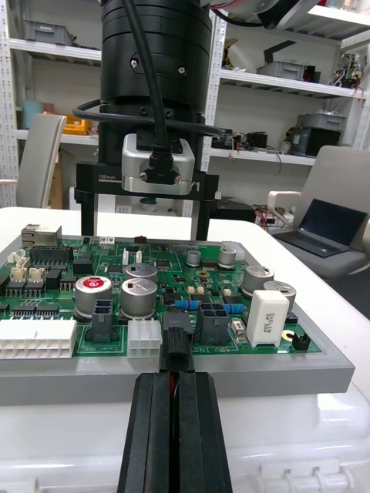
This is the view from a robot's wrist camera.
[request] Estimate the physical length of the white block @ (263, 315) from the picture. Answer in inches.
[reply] 1.0 inches.
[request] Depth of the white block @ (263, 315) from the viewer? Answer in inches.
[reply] 5.4 inches.
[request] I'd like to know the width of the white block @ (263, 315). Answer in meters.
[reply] 0.017 meters.
